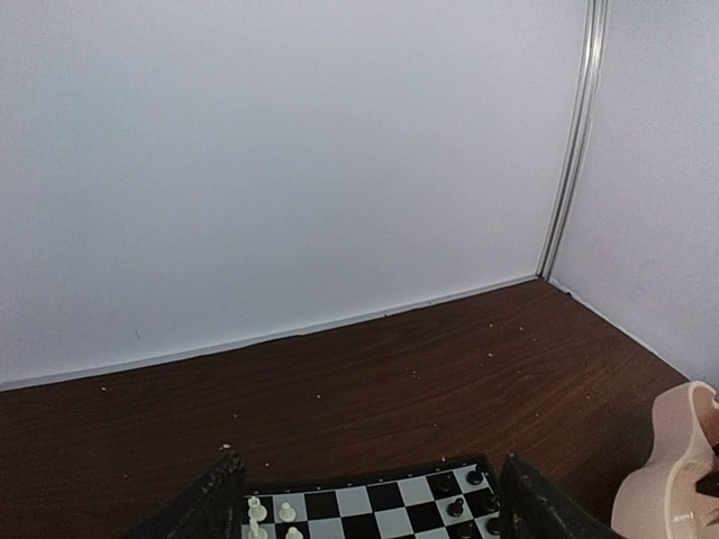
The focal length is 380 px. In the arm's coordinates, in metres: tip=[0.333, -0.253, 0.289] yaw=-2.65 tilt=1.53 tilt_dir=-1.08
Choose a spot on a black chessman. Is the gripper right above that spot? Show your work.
Black chessman: pixel (455, 508)
Where the gripper would land: below the image
Error right in the image ≈ 0.103 m
Error up in the image ≈ 0.129 m
Image right, in the arm's axes = (cos(yaw), sin(yaw)) = (cos(-2.65), sin(-2.65)) = (-0.882, -0.472)
Image up, in the arm's axes = (-sin(yaw), cos(yaw)) = (0.472, -0.882)
Move = error right × image right + error up × image up = 0.103 × (-0.882, -0.472) + 0.129 × (0.472, -0.882) = (-0.030, -0.162) m
Goal = tip + move = (0.333, -0.253) + (-0.030, -0.162) = (0.303, -0.415) m
Distance to move = √((-0.030)² + (-0.162)²) = 0.165 m
Lined up (within 0.02 m)? 0.165 ≥ 0.02, so no
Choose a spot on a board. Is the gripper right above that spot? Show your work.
Board: pixel (402, 504)
Where the gripper would land: below the image
Error right in the image ≈ 0.051 m
Error up in the image ≈ 0.136 m
Image right, in the arm's axes = (cos(yaw), sin(yaw)) = (cos(-2.65), sin(-2.65)) = (-0.882, -0.472)
Image up, in the arm's axes = (-sin(yaw), cos(yaw)) = (0.472, -0.882)
Move = error right × image right + error up × image up = 0.051 × (-0.882, -0.472) + 0.136 × (0.472, -0.882) = (0.019, -0.144) m
Goal = tip + move = (0.333, -0.253) + (0.019, -0.144) = (0.352, -0.397) m
Distance to move = √(0.019² + (-0.144)²) = 0.145 m
Lined up (within 0.02 m)? 0.145 ≥ 0.02, so no
